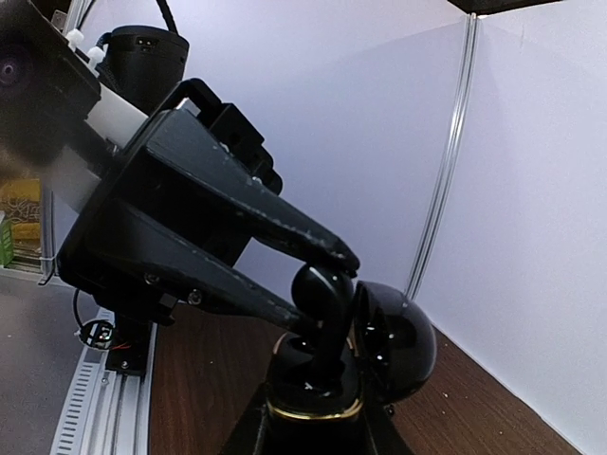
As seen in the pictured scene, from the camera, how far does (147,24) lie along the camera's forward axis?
0.53m

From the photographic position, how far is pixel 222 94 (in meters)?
0.63

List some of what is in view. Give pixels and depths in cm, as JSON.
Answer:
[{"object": "small rounded glossy black earbud", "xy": [321, 282], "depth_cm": 7.5}, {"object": "domed glossy lid", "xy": [395, 336], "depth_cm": 6.8}]

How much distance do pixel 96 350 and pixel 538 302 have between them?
2.856 feet

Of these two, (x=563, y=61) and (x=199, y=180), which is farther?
(x=563, y=61)

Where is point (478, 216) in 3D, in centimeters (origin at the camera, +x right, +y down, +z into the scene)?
(44.6, -2.3, 76.3)

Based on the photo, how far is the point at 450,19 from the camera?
2.455 feet

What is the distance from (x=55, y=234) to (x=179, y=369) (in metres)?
0.44

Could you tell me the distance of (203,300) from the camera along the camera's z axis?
0.12 m

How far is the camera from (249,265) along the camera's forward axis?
75.7cm

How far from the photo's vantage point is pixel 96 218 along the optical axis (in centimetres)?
9.2

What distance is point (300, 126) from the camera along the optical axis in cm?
71.1

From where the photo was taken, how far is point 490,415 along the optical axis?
474 millimetres

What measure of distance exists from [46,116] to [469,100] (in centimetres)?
98.1

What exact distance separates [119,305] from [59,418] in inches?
14.93

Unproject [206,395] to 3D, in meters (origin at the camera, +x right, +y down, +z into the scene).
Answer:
(-0.157, 0.263, 0.432)

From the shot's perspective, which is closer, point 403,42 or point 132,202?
point 132,202

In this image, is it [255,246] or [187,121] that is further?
[255,246]
